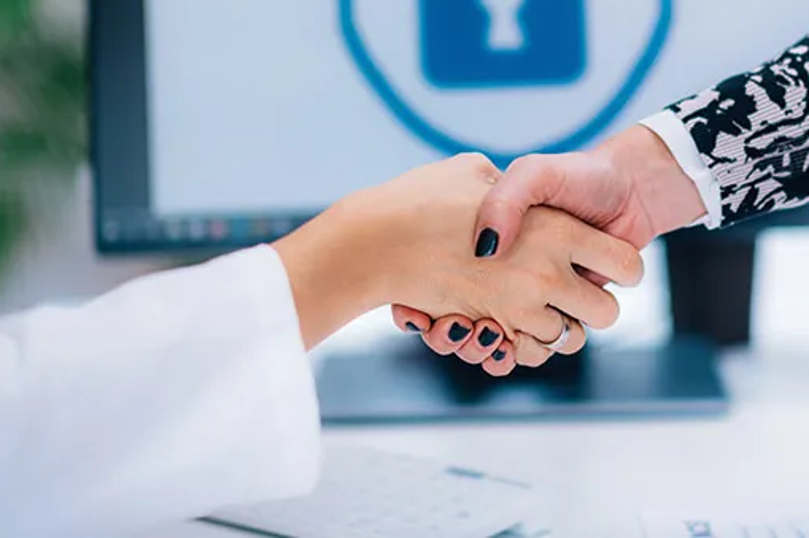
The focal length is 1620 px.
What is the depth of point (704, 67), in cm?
97.7
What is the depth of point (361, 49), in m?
0.976
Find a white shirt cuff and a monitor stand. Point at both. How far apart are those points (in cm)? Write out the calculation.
White shirt cuff: at (689, 162), depth: about 86.4 cm
Monitor stand: at (572, 376), depth: about 98.3 cm
Difference in the image plane: about 14.3 cm
Depth difference = 98.3 - 86.4 = 11.9 cm
Distance = sqrt(difference in the image plane^2 + depth difference^2) = sqrt(14.3^2 + 11.9^2) = 18.6 cm
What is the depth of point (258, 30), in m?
0.977
